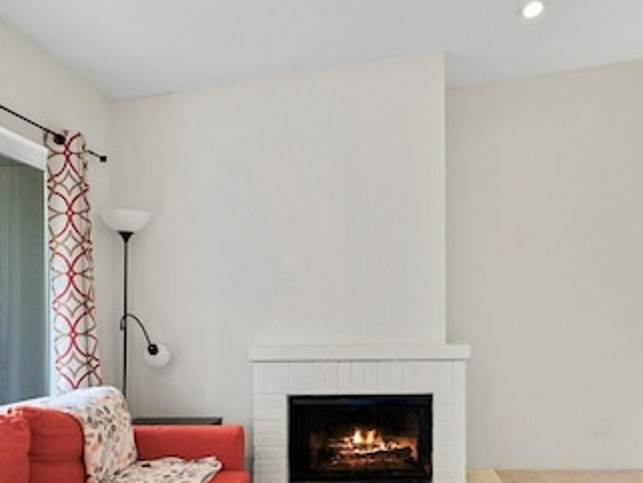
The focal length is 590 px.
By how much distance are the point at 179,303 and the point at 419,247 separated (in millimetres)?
1581

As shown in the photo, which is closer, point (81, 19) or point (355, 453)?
point (81, 19)

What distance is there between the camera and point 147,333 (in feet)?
12.8

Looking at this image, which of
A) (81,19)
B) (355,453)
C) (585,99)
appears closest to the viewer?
(81,19)

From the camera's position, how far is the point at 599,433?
405 centimetres

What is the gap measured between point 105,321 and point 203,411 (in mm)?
838

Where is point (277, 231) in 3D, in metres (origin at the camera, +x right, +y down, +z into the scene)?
(-0.26, -0.05, 3.87)

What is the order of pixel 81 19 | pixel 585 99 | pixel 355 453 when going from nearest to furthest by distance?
pixel 81 19, pixel 355 453, pixel 585 99

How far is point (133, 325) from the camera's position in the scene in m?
3.93

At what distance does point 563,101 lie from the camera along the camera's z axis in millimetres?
4388

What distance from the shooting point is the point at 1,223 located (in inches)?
121

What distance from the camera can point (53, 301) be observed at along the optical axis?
10.8ft

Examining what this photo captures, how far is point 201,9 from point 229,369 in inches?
81.0

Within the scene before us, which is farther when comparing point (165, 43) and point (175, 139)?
point (175, 139)

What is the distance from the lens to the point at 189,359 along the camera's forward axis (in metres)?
3.86

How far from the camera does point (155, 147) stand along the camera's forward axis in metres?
4.04

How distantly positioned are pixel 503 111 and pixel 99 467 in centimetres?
355

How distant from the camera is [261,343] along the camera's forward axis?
3803 millimetres

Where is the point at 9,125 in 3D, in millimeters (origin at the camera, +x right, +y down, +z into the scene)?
(-1411, -508, 2997)

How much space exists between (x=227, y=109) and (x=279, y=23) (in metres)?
0.86

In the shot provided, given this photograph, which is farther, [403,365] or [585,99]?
[585,99]

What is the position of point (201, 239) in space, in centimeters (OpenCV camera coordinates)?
(-75, 1, 393)

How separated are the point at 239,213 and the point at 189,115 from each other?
2.29ft
